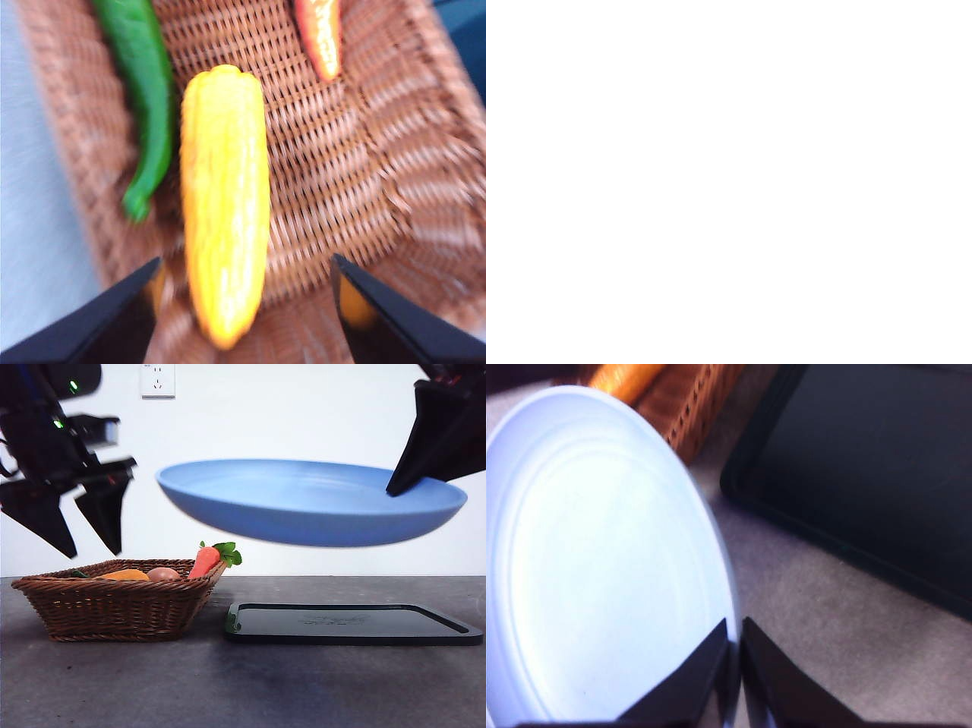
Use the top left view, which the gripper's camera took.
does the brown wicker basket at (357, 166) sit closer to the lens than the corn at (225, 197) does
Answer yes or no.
No.
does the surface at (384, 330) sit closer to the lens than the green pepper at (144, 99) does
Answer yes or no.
Yes.
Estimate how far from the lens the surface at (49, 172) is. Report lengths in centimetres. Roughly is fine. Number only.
23
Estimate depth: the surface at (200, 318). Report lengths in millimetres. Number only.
168
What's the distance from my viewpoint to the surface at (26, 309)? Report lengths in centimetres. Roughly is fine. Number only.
22
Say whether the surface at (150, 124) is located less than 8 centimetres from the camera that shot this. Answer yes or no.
No.
